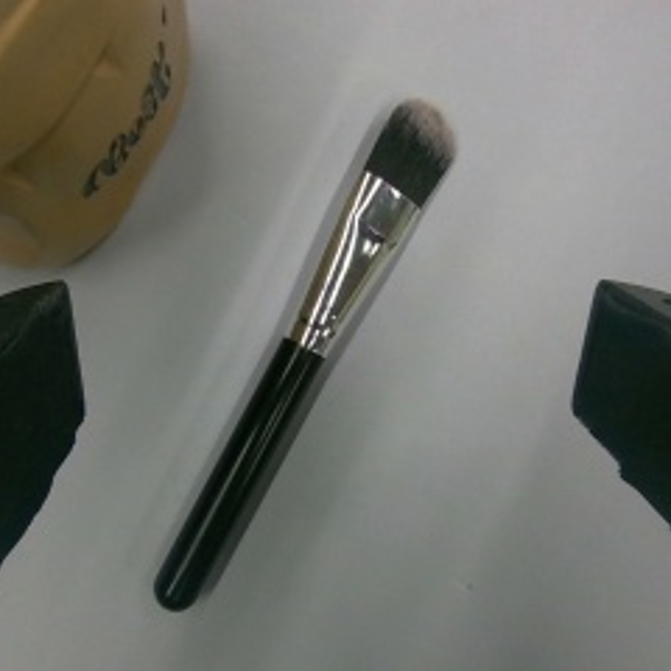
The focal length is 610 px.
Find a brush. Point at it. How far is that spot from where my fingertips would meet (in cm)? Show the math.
Where the fingertips would meet: pixel (339, 346), depth ≈ 11.2 cm
Brush: pixel (409, 157), depth ≈ 15.0 cm
Forward = object depth − fingertip depth = 15.0 − 11.2 = 3.8 cm
Right of the fingertips ≈ 2.1 cm
Down from the fingertips ≈ -4.6 cm
Straight-line distance = √(forward² + right² + down²) = √(3.8² + 2.1² + (-4.6)²) = 6.3 cm
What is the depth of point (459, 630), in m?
0.158
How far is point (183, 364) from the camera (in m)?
0.158
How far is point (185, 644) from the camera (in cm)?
15.8
